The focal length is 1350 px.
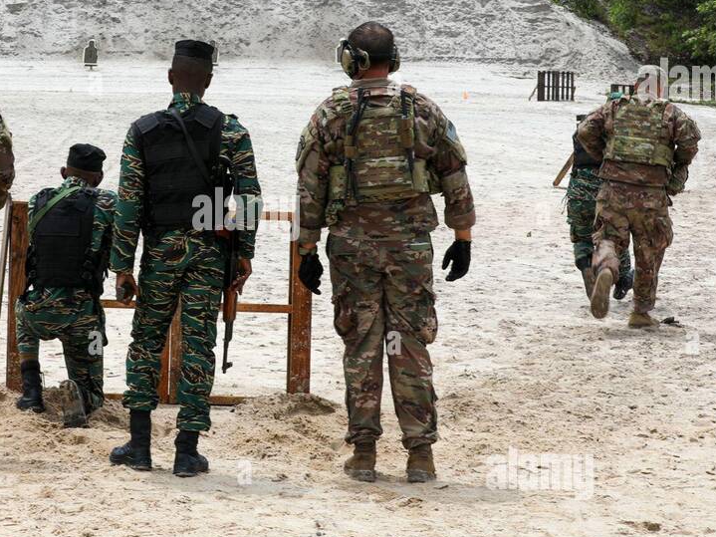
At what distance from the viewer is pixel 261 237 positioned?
13.0 metres

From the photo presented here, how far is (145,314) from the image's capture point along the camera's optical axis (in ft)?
20.1

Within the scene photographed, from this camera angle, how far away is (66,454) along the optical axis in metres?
6.41

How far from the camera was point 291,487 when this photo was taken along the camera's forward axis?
20.2 feet

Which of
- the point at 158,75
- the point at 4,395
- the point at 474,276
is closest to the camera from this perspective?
the point at 4,395

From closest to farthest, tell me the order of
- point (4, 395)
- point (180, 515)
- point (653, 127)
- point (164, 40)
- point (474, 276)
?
point (180, 515), point (4, 395), point (653, 127), point (474, 276), point (164, 40)

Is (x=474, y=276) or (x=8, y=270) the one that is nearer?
(x=8, y=270)

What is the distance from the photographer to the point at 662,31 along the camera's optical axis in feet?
150

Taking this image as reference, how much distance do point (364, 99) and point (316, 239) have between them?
2.27 feet

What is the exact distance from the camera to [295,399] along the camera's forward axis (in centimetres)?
761

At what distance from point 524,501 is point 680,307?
5.13m

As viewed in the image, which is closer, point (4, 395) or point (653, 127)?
point (4, 395)

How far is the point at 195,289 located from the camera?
608 cm

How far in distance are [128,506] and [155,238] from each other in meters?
1.23

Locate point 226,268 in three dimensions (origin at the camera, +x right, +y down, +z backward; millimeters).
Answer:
(-604, 0, -6198)

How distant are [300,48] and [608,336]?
36.4 metres

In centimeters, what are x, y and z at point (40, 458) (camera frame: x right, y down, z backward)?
(-150, 90, -632)

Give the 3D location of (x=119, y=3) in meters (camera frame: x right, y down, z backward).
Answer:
(-7.97, -8.85, -44.66)

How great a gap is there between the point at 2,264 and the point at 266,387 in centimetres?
179

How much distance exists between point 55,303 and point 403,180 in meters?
2.00

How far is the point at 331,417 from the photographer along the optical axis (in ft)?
24.7

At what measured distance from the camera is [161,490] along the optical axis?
5.88m

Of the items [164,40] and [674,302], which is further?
[164,40]
